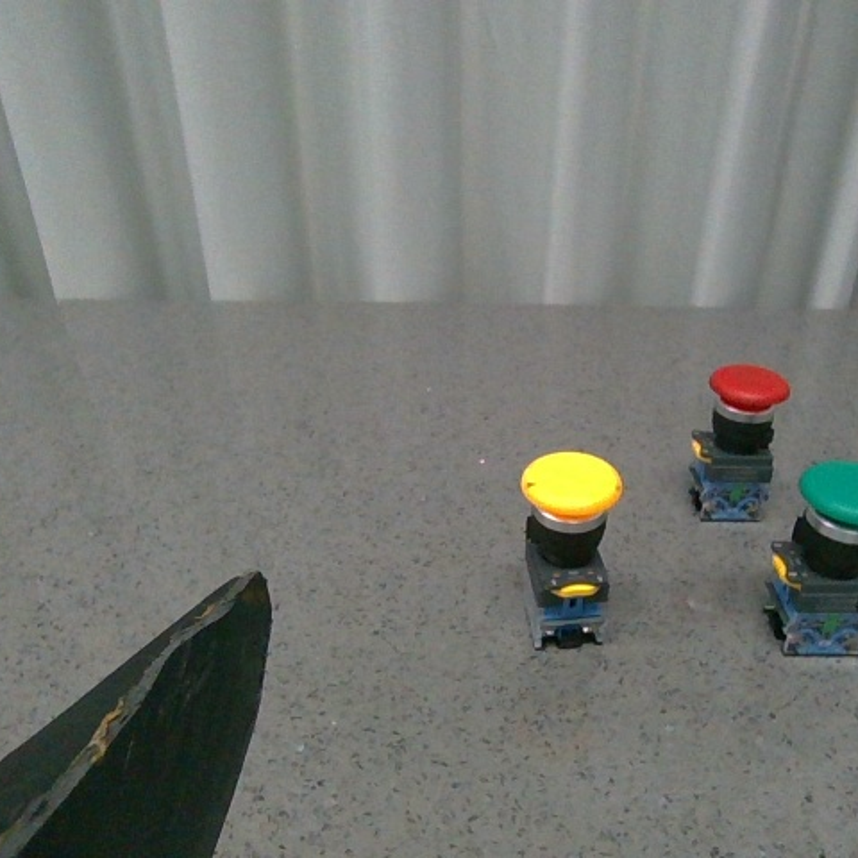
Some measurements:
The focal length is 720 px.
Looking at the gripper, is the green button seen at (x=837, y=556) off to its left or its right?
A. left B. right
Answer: B
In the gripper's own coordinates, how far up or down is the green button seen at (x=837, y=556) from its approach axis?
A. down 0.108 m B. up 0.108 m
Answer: A
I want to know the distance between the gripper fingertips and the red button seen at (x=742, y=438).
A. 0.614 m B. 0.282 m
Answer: B
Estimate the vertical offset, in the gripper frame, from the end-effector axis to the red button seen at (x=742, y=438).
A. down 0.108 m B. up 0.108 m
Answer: A
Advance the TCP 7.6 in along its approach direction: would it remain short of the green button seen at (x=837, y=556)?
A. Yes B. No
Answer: B
